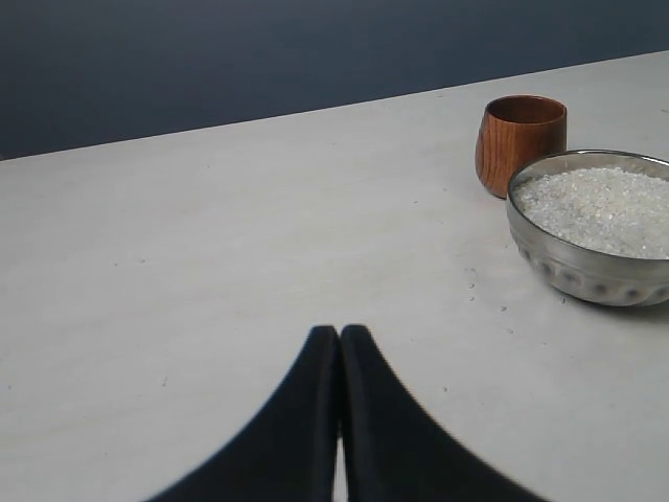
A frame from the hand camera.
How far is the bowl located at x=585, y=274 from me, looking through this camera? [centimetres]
Approximately 31.7 cm.
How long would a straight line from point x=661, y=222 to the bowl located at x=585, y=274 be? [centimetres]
Approximately 7.4 cm.
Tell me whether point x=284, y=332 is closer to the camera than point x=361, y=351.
No.
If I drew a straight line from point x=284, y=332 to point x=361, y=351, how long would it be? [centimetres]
Approximately 26.9 cm.
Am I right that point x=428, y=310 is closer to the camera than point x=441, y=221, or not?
Yes.
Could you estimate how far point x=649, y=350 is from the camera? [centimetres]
Approximately 32.5 cm.
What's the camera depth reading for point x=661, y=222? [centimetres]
Approximately 34.3 cm.
